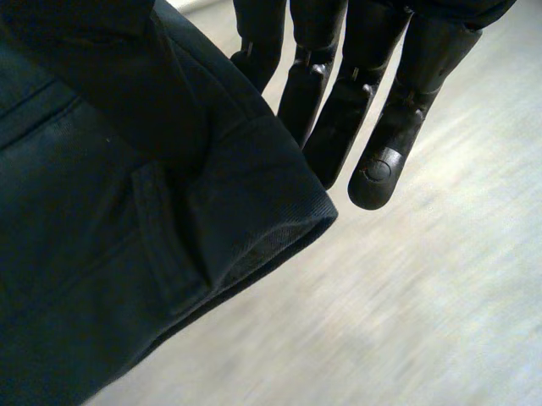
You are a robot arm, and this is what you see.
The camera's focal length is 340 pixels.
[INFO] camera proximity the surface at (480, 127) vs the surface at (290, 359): The surface at (290, 359)
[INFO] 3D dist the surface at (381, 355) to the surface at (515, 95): 67.0 cm
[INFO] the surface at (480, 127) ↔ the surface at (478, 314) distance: 39.8 cm
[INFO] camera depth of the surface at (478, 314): 53.7 cm
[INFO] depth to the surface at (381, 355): 50.5 cm
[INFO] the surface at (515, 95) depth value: 75.7 cm
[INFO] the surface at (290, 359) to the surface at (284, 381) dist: 3.1 cm
